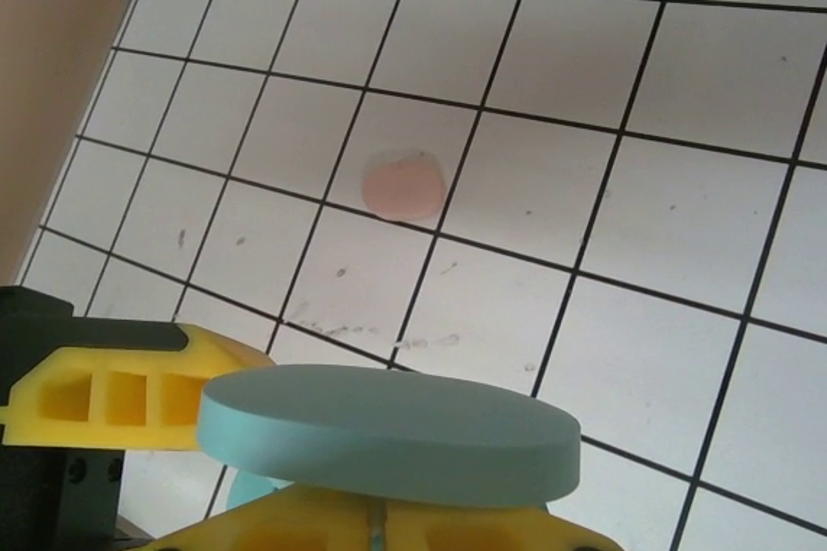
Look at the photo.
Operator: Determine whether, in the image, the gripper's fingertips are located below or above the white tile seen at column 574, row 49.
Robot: Below.
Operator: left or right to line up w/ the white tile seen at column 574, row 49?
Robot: Right.
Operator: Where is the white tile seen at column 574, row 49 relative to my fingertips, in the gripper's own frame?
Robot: 14.7 cm right, 3.8 cm up, 36.9 cm forward.
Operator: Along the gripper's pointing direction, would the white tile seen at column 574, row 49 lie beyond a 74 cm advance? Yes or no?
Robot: No.
